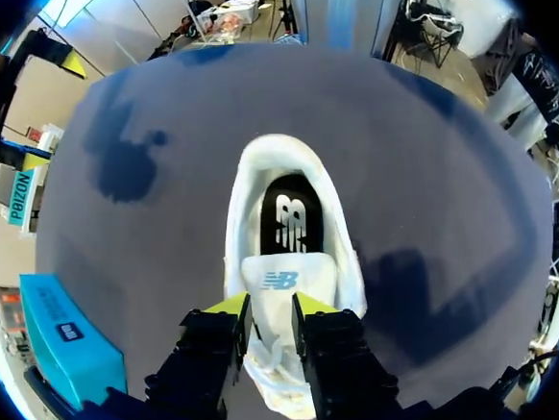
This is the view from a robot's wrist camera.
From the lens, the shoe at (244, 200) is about 15 cm away.
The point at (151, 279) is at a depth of 23 cm.
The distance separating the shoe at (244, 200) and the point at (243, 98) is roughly 20 cm.
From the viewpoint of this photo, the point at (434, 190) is 21 cm away.
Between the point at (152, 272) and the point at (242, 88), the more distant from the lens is the point at (242, 88).
